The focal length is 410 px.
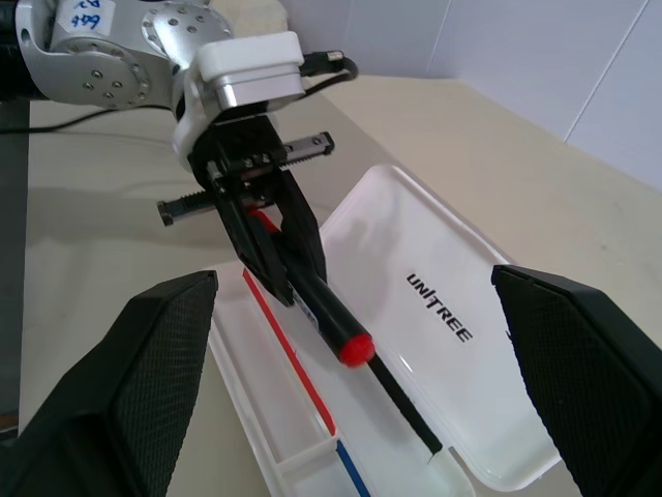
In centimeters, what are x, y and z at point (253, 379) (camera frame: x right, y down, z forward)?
(-4.1, 7.5, 22.9)

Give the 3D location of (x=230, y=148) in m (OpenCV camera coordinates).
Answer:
(-0.048, -0.049, 0.204)

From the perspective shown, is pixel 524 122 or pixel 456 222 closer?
pixel 456 222

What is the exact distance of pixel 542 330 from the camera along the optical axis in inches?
3.20

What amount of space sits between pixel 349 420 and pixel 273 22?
128.2cm

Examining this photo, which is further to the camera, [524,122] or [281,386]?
[524,122]

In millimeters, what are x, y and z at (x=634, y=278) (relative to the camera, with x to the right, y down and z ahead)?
(325, 33, 424)

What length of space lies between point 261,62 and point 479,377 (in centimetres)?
19.0

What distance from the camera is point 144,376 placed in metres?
0.06

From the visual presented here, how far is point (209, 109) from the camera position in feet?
0.59

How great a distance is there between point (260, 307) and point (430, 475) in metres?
0.14

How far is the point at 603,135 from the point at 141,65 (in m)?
0.72

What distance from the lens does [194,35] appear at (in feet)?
0.74

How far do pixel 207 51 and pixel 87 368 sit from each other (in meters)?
0.13

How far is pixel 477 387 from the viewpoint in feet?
0.72

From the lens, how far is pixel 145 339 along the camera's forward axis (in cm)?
6.6

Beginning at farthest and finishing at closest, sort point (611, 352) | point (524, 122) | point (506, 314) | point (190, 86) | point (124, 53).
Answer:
point (524, 122) > point (124, 53) > point (190, 86) > point (506, 314) > point (611, 352)

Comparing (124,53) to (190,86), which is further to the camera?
(124,53)

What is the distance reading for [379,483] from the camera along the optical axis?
0.667 ft

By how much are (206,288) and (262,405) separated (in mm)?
146

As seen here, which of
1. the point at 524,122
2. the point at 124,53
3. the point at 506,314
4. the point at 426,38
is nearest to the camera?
the point at 506,314

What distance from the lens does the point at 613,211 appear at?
1.735 feet

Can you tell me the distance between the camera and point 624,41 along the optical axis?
616 millimetres
